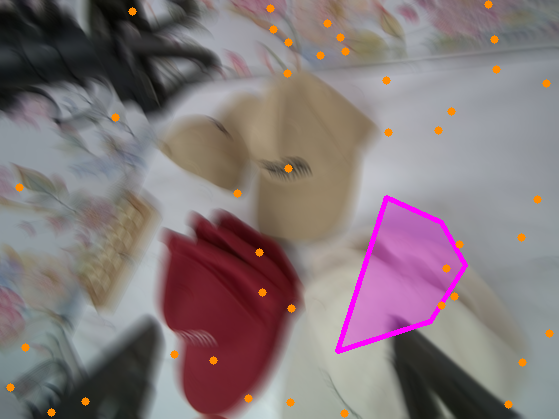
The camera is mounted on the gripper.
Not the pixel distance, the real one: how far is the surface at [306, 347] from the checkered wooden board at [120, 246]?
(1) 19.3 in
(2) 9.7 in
1
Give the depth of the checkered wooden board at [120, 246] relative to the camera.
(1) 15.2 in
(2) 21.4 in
2
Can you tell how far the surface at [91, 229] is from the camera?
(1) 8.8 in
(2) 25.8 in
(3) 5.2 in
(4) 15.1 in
2
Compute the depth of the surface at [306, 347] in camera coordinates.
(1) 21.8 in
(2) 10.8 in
2
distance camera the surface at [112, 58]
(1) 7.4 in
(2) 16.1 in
1
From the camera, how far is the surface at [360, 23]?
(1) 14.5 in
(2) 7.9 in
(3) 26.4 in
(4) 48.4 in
1
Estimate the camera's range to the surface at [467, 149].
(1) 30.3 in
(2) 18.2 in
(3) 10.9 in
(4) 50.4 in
3
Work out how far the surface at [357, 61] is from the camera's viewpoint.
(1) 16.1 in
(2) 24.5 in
1
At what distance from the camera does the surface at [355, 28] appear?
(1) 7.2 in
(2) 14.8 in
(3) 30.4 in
2
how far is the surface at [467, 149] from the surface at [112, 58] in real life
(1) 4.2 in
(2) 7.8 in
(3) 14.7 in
3
